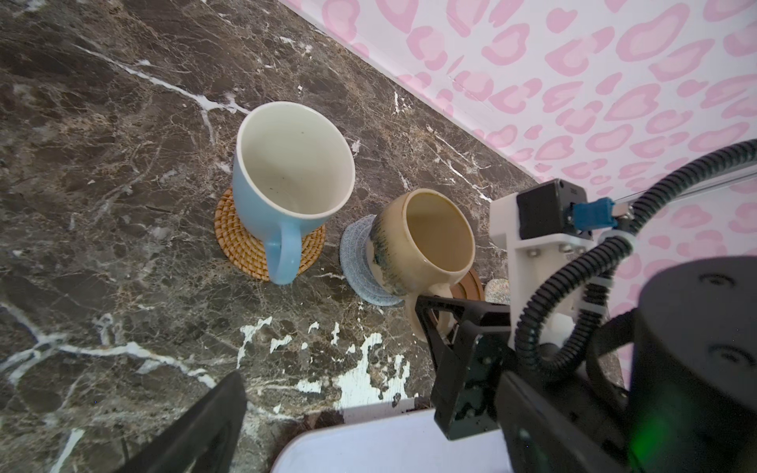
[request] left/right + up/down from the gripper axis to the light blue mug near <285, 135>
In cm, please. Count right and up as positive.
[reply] (-6.4, 6.0)
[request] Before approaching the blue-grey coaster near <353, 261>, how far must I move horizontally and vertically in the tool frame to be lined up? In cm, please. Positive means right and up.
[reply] (-1.4, -7.0)
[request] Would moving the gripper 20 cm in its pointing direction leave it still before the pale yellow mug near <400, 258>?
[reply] No.
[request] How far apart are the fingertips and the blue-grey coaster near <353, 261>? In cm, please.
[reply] 20.7
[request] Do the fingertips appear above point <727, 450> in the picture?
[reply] Yes.
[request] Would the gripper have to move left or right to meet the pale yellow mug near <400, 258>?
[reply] right
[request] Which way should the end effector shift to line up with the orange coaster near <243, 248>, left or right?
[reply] left
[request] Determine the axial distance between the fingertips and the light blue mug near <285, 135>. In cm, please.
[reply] 16.3
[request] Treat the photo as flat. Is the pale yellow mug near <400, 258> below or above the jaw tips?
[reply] Above.
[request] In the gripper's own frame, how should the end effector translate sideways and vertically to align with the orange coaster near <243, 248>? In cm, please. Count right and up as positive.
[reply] (-11.4, -3.2)
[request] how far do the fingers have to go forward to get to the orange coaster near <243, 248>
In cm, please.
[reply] 15.5
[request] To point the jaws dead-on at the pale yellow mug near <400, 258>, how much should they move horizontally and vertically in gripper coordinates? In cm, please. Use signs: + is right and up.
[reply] (3.1, -3.4)
